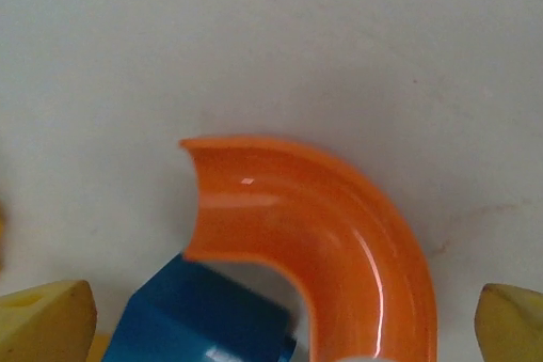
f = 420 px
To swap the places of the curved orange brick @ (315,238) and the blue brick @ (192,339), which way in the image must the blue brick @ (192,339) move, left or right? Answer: right
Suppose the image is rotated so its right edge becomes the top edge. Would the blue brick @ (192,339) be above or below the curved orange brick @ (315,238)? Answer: below
